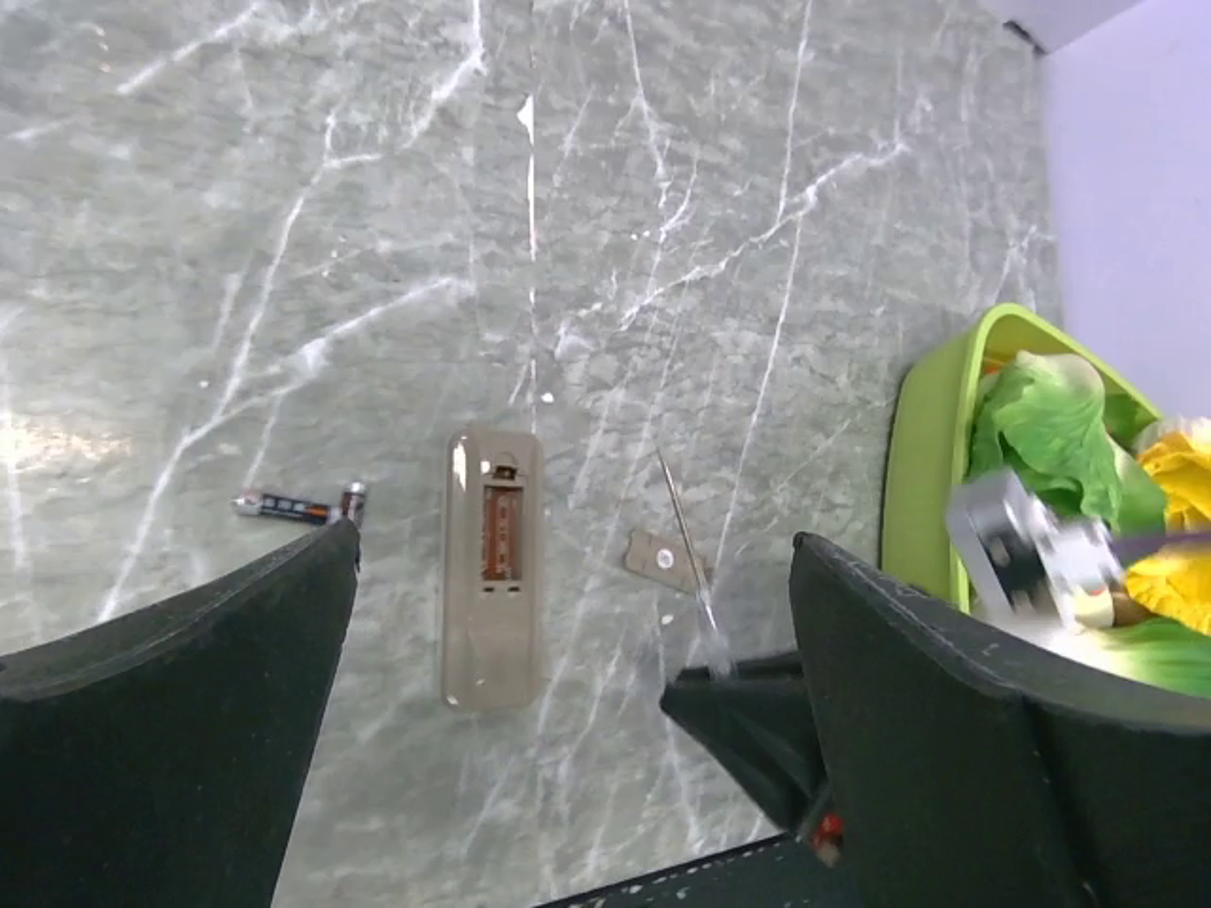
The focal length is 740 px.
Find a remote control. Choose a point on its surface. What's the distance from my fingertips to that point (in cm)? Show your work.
Where the fingertips would meet: at (573, 547), depth: about 14.9 cm
Remote control: at (489, 644), depth: about 34.1 cm
Forward = object depth - fingertip depth = 34.1 - 14.9 = 19.2 cm
Right of the fingertips: about -4.7 cm
Down from the fingertips: about 6.8 cm
Straight-line distance = sqrt(forward^2 + right^2 + down^2) = sqrt(19.2^2 + (-4.7)^2 + 6.8^2) = 20.9 cm
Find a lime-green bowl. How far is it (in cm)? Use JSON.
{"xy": [914, 454], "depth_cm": 51.3}
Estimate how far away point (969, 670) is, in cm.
8.0
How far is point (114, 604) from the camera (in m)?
0.283
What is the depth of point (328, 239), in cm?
34.6
